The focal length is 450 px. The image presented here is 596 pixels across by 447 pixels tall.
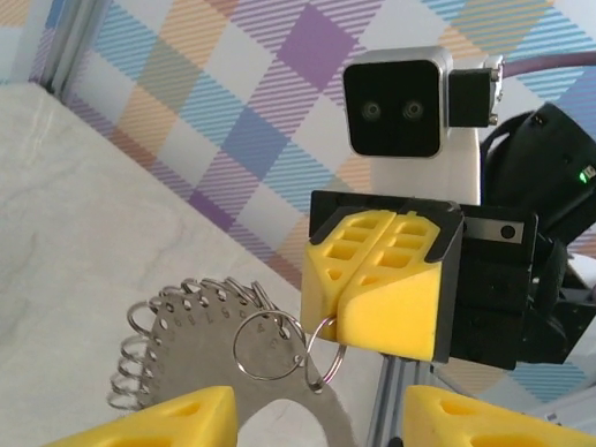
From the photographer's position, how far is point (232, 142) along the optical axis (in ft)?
2.45

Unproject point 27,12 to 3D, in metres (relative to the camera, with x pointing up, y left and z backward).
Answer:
(0.301, 0.386, -0.665)

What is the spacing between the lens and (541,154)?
234 mm

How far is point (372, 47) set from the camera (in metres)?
0.64

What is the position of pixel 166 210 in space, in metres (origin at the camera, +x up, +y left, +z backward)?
(0.019, 0.194, -0.679)

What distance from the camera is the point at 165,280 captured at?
22.42 inches

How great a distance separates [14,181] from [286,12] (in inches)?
16.62

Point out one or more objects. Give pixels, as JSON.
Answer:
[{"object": "keyring", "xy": [185, 330]}]

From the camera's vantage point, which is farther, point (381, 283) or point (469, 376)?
point (469, 376)

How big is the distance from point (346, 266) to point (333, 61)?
56.9 cm

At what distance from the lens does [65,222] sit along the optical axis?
547 mm

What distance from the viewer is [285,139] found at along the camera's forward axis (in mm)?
721

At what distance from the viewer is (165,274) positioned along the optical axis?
0.58m

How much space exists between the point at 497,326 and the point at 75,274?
1.486ft

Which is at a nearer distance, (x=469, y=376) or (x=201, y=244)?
(x=201, y=244)

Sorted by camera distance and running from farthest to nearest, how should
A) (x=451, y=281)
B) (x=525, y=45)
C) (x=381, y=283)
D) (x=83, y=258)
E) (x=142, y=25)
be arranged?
1. (x=142, y=25)
2. (x=525, y=45)
3. (x=83, y=258)
4. (x=451, y=281)
5. (x=381, y=283)

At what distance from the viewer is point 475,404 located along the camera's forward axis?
3.03 inches

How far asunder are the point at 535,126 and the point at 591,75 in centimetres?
43.8
